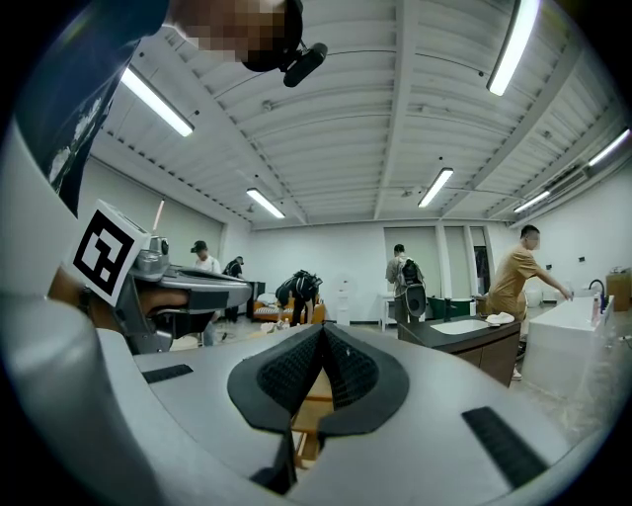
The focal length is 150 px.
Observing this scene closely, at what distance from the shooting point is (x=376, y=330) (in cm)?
286.4

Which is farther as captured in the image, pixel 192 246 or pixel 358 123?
pixel 192 246

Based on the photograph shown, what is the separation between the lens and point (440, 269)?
3.350 meters

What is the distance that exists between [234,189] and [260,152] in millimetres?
1272

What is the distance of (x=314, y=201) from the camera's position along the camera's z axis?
3.275 m

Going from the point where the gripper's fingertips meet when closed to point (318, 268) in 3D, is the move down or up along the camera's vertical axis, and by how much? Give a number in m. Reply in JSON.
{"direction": "down", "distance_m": 0.369}

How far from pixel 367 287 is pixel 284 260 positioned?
7.652 ft

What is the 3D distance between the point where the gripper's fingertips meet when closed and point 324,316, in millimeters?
3802

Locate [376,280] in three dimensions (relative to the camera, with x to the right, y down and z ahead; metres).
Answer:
(1.298, 0.690, 3.548)

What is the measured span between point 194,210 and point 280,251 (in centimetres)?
246.7

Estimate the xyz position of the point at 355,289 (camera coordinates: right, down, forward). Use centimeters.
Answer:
(79.0, 91.3, 360.4)

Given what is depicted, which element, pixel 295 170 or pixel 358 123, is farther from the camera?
pixel 295 170

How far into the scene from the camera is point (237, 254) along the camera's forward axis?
3.907 meters

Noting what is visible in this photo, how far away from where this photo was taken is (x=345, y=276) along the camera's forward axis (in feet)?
12.191

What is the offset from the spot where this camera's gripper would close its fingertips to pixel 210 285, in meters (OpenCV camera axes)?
(-0.111, -0.019, 0.026)

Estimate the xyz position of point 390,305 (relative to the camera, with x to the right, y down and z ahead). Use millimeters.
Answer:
(1437, 1162, 2986)

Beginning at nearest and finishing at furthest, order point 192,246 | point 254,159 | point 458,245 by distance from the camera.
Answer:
point 254,159
point 192,246
point 458,245

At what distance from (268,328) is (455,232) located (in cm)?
497.3

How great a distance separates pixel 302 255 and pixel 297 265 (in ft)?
0.988

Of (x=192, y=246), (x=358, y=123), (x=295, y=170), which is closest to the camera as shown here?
(x=358, y=123)

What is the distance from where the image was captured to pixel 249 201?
3194 millimetres

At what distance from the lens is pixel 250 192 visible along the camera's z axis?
2217mm

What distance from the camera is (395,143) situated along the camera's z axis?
146.9 cm

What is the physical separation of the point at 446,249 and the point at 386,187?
8.453 feet

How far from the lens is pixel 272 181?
2.347m

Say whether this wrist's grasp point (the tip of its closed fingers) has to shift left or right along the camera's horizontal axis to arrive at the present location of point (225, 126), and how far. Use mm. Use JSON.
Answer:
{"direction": "left", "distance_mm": 1149}

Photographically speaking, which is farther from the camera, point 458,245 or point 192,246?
point 458,245
